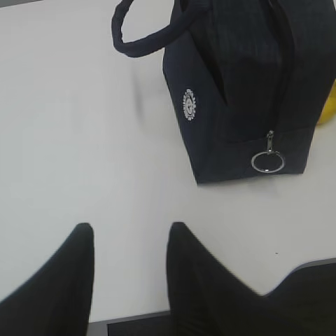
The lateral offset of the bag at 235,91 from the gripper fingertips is 3.6 inches right.
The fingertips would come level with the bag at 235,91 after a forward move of 7.7 inches.
